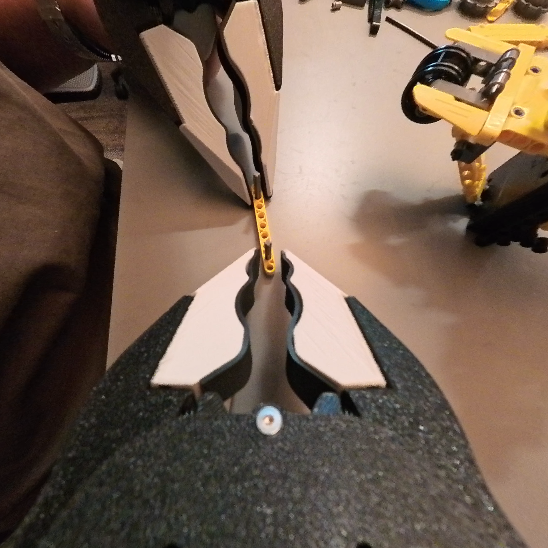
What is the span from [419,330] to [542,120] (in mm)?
126

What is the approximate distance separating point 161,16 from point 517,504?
12.78 inches

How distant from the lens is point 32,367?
14.4 cm

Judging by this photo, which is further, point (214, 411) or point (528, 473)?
point (528, 473)

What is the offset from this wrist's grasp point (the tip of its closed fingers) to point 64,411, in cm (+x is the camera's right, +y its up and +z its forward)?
(-15.5, -11.6, 1.7)

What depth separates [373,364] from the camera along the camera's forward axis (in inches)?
2.70

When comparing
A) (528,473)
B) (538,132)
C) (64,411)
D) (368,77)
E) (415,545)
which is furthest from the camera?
(368,77)

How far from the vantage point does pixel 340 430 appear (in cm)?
5.0

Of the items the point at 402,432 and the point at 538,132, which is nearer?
the point at 402,432

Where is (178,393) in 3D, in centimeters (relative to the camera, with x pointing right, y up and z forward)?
(-2.5, -3.2, 6.1)

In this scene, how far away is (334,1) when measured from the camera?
0.25 meters

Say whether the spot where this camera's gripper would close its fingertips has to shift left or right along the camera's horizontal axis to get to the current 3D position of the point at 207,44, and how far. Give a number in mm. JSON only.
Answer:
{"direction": "left", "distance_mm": 43}

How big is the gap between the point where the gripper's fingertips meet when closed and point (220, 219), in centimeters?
5.3

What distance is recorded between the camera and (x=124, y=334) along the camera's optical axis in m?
0.15

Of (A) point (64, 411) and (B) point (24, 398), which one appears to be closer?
(B) point (24, 398)

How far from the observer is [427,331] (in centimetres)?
15.4

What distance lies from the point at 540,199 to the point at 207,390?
196mm

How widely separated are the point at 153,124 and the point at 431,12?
12.65 inches

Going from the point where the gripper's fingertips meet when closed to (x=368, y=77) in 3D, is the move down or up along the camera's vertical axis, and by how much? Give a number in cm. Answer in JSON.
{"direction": "up", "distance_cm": 17.4}

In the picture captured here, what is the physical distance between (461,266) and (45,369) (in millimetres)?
297

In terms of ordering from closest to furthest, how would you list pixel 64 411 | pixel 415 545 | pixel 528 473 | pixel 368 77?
pixel 415 545
pixel 528 473
pixel 64 411
pixel 368 77

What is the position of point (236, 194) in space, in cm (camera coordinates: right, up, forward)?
(-3.0, 6.2, 18.1)

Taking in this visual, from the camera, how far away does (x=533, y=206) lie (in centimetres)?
13.4

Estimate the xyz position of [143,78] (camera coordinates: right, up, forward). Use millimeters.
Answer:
(-69, 104, 122)

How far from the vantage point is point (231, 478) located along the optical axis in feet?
0.14

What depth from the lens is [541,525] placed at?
0.12m

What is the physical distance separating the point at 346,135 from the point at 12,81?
0.24m
